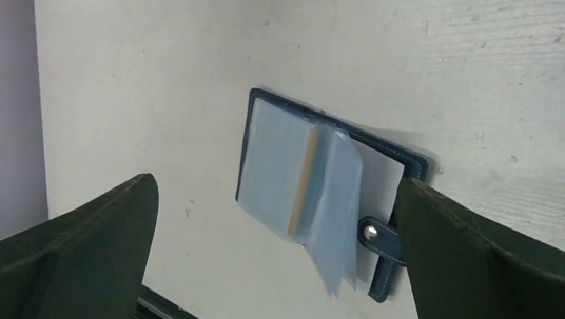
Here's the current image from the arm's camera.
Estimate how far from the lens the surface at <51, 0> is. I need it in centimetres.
Maybe 61.6 cm.
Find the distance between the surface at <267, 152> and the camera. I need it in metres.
Its depth is about 0.357 m.
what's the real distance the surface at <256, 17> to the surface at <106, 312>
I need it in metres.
Around 0.294 m.
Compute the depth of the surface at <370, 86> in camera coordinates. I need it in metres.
About 0.301 m.
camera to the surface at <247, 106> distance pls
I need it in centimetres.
Roughly 38.3 cm.
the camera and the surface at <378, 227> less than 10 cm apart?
no
